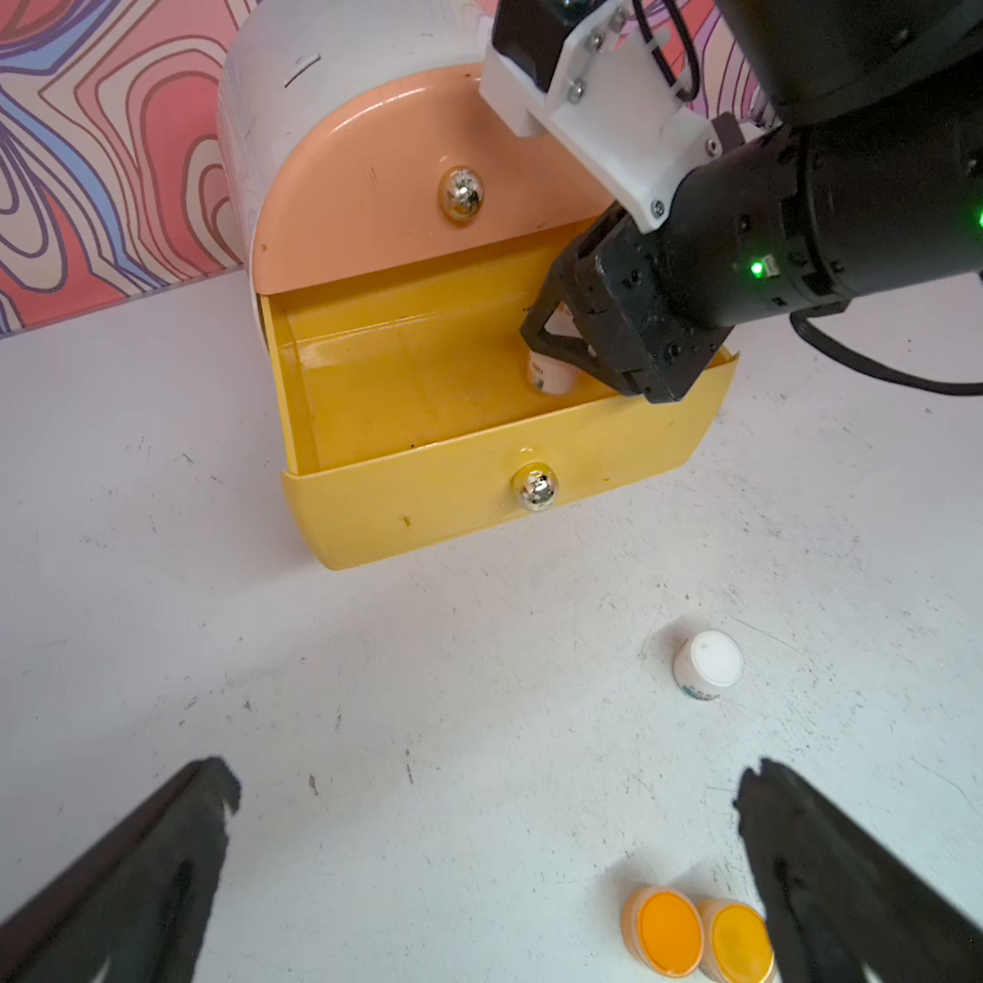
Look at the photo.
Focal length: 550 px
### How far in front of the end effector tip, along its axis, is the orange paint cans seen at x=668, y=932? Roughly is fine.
Roughly 0.08 meters.

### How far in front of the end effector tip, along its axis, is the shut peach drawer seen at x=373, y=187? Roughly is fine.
Roughly 0.23 meters.

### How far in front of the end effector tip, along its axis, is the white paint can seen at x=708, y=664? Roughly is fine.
Roughly 0.18 meters.

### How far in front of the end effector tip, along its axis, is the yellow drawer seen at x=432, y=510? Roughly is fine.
Roughly 0.17 meters.

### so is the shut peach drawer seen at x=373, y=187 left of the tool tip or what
Yes.

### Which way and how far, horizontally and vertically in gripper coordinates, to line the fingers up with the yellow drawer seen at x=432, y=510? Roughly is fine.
Left: 0.02 meters, down: 0.05 meters.

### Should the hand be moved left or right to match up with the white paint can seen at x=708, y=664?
Right.

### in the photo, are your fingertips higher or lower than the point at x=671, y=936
Higher.

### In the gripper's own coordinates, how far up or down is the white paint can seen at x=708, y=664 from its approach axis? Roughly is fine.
Down: 0.15 meters.

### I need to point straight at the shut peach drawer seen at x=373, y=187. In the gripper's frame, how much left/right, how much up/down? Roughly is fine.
Left: 0.05 meters, up: 0.09 meters.

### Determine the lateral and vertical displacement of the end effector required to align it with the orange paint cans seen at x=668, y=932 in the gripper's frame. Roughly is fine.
Right: 0.09 meters, down: 0.21 meters.

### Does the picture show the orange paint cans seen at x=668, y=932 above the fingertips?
No.

